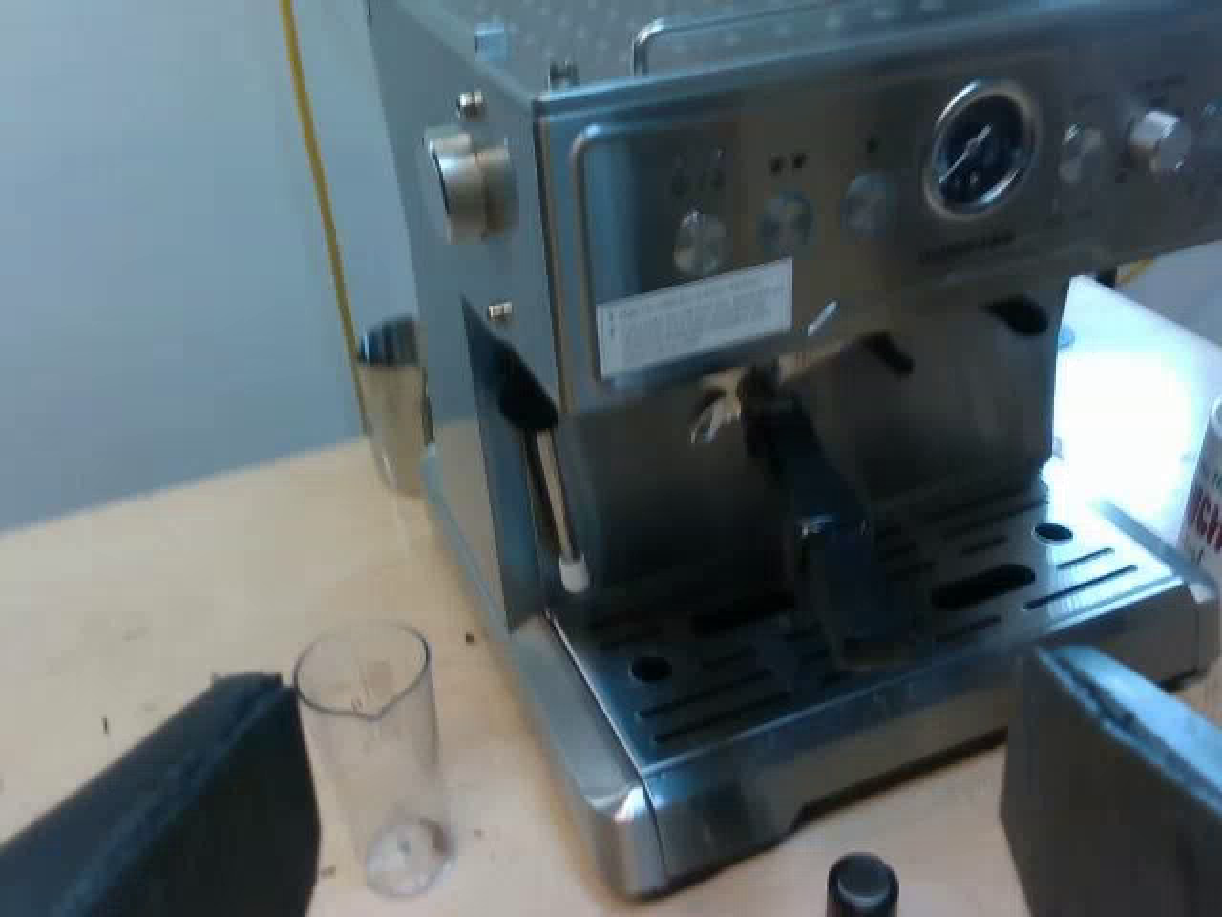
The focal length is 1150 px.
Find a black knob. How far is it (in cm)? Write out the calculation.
Position in the image: (863, 887)
Opposite edges: (829, 885), (898, 885)
Span in the image = 898 - 829 = 69 px
Physical span ≈ 2.3 cm
Depth = focal length · physical span / span in the image = 1150 · 2.3 / 69 = 38.3 cm
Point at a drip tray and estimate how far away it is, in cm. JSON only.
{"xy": [999, 572], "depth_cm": 55.9}
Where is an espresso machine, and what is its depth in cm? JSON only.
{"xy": [749, 253], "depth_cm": 35.8}
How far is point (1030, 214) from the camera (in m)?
0.396
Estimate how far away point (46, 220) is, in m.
1.098
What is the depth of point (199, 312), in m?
1.220
